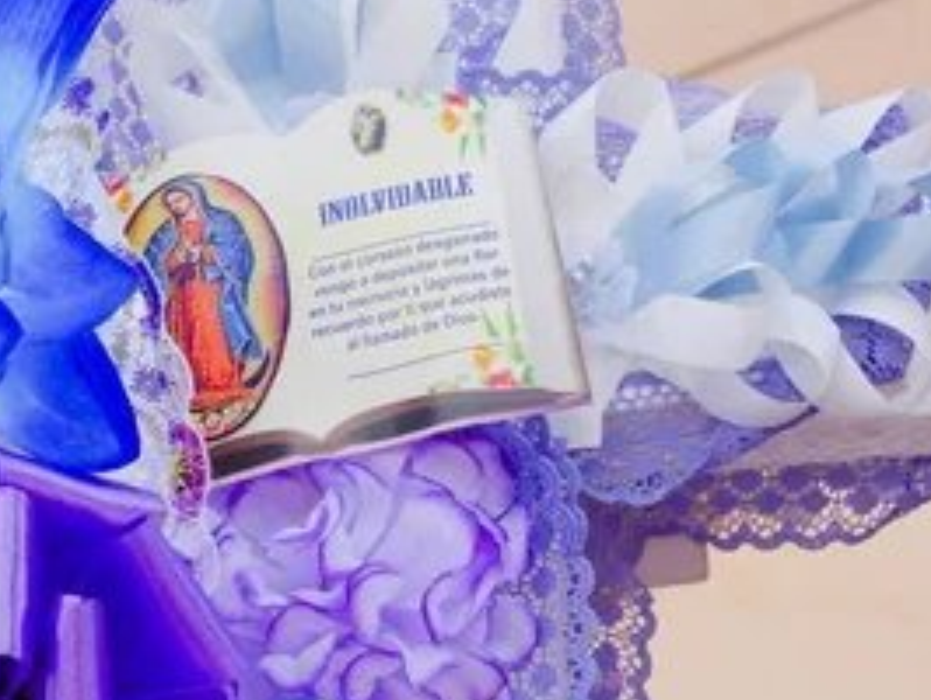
The small paper card seen at x=358, y=278 is roughly twelve centimetres across.
The light blue ribbon bow seen at x=799, y=225 and the small paper card seen at x=358, y=278 sit about fourteen centimetres from each other.
Seen from the camera, the light blue ribbon bow seen at x=799, y=225 lies at a depth of one hundred fourteen centimetres.
